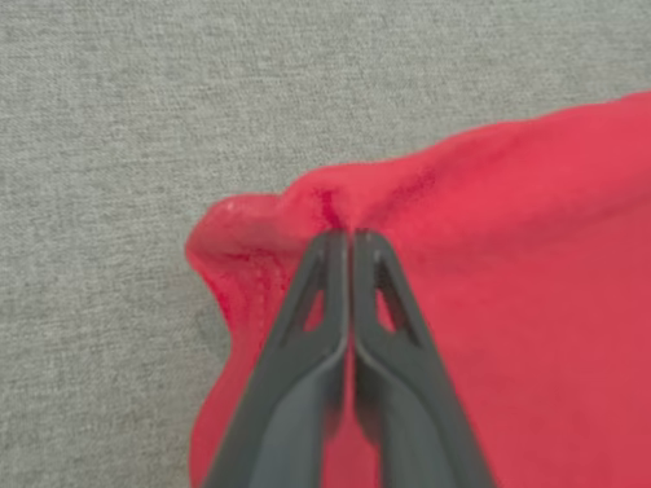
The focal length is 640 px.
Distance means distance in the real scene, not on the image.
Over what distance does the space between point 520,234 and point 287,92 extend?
8.1 cm

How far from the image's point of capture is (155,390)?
0.150m

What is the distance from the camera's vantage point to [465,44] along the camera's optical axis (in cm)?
22.1

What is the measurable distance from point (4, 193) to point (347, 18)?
12.2cm

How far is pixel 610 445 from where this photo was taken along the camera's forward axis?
6.64 inches

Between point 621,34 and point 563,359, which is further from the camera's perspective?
point 621,34

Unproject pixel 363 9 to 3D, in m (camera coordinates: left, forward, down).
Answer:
(-0.013, 0.216, -0.082)

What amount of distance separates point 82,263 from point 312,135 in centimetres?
7.5

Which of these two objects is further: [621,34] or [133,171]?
[621,34]

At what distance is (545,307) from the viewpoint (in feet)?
0.573

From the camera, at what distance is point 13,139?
6.45 inches

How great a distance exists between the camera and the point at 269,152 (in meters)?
0.183

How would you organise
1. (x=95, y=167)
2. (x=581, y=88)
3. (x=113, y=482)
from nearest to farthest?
(x=113, y=482), (x=95, y=167), (x=581, y=88)

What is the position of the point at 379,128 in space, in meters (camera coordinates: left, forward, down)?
(-0.017, 0.196, -0.037)

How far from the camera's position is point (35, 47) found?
0.177 meters

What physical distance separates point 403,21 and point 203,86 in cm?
7.8

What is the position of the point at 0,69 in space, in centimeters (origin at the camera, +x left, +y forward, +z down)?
(8.9, 17.1, -4.8)

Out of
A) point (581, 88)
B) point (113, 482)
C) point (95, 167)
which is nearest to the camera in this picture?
point (113, 482)

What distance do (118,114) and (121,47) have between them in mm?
24

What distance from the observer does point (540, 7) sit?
24.2 cm

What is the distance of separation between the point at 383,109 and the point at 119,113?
80 millimetres

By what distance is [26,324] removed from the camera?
148 millimetres

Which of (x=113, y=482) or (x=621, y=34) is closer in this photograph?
(x=113, y=482)
